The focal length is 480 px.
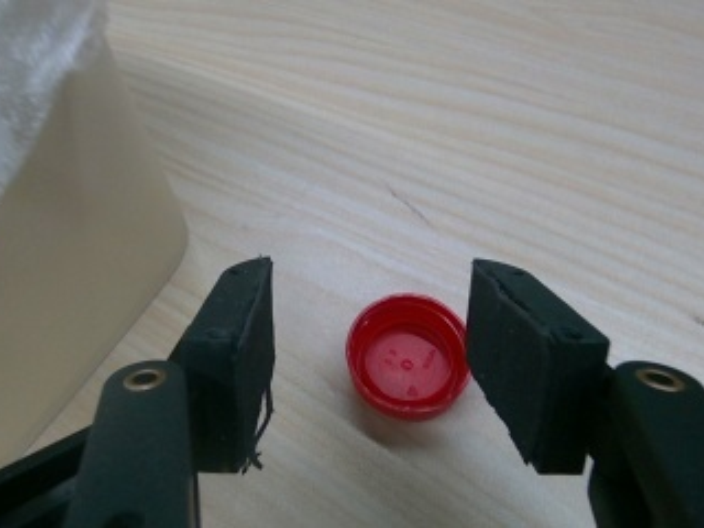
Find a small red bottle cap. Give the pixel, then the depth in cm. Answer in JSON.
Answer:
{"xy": [408, 357], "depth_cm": 13.4}

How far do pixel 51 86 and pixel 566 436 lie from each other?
0.311 ft

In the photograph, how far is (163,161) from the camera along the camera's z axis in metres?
0.185

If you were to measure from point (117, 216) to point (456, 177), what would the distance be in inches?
4.44

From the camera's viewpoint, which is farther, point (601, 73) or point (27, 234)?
point (601, 73)

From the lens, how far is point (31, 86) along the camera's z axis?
0.067 meters

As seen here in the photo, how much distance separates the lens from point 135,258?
13.6cm

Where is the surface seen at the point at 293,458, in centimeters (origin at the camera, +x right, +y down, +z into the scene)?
(-1.5, 5.0, 12.3)

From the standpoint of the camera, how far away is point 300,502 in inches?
4.61

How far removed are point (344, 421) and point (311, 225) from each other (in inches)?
2.65

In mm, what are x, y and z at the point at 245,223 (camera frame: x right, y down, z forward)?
(-37, -14, 166)

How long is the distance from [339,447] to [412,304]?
43 millimetres

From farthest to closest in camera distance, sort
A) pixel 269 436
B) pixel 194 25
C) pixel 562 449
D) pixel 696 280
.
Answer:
pixel 194 25 → pixel 696 280 → pixel 269 436 → pixel 562 449

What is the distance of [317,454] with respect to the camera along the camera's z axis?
0.123m

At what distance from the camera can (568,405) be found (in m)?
0.073

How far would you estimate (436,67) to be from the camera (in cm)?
20.9

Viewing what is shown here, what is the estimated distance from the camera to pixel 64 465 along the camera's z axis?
61mm

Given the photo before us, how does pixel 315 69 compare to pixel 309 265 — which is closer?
pixel 309 265
